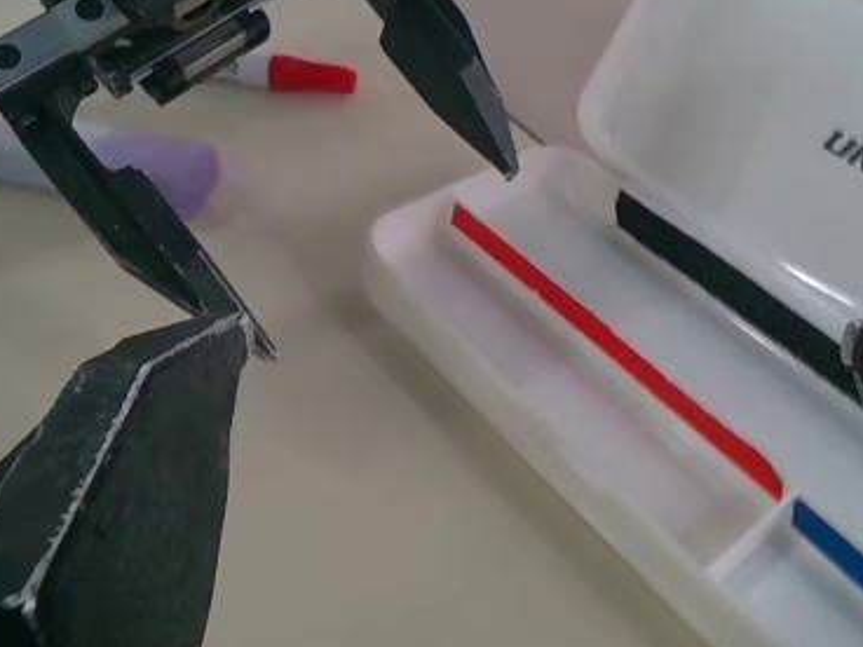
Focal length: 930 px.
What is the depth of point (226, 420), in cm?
9.2
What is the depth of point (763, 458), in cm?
24.4
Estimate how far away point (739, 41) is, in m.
0.27
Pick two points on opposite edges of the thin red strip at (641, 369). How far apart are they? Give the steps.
Real span ≈ 12.7 cm
Opposite edges: (453, 211), (781, 487)
Apparent span = √((781 - 453)² + (487 - 211)²) = 429 px
